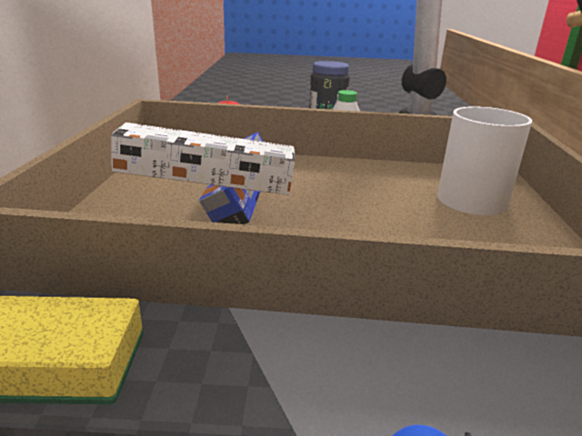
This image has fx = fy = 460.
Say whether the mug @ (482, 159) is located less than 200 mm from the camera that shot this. no
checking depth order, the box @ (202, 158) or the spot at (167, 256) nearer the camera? the spot at (167, 256)
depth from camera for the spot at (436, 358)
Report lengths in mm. approximately 342 mm
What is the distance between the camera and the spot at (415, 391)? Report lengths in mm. approximately 314 mm
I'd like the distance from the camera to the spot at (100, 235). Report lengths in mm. approximately 365 mm
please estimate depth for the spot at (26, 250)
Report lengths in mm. approximately 378 mm
